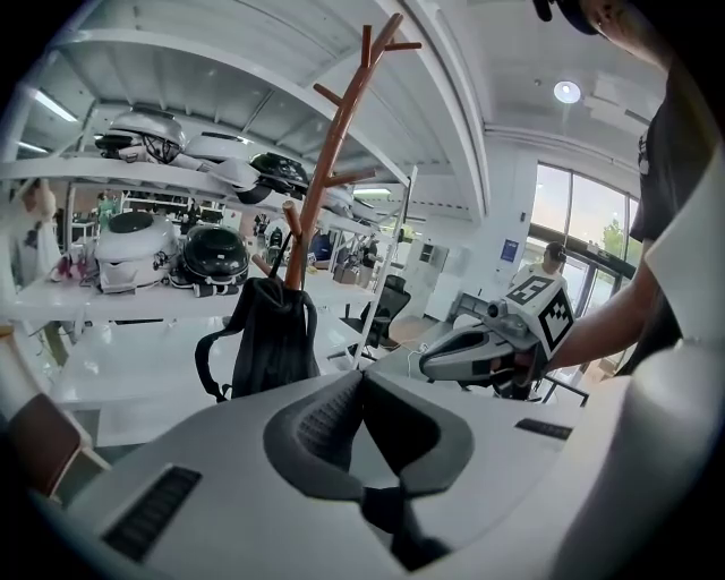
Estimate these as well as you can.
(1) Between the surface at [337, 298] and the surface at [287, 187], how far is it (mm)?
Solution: 676 millimetres
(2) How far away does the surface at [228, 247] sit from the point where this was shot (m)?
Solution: 0.628 metres
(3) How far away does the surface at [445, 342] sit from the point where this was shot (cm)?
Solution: 22.0 centimetres
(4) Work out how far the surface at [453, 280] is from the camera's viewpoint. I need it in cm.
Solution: 373.4 centimetres
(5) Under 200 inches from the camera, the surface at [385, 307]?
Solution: yes
